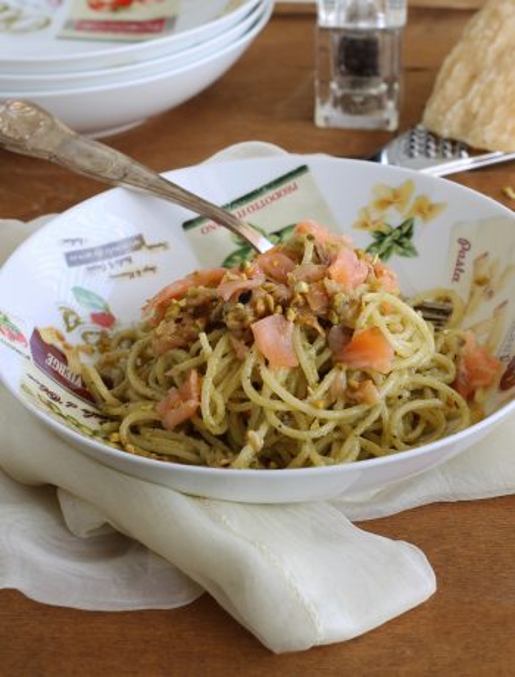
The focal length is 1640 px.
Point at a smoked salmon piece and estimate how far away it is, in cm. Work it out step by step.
Location: (474, 368)
Endpoints: (468, 398), (473, 334)
Size in pixels = sqrt((473 - 468)**2 + (398 - 334)**2) = 64 px
Real size ~ 2.7 cm
Depth = focal length * real size / size in pixels = 1640 * 2.7 / 64 = 69.2 cm
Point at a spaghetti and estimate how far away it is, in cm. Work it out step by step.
Location: (286, 365)
Endpoints: (83, 377), (489, 353)
Size in pixels = sqrt((489 - 83)**2 + (377 - 353)**2) = 407 px
Real size ~ 17.0 cm
Depth = focal length * real size / size in pixels = 1640 * 17.0 / 407 = 68.5 cm
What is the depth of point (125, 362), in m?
0.731
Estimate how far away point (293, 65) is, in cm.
100.6
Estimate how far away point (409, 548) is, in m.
0.638
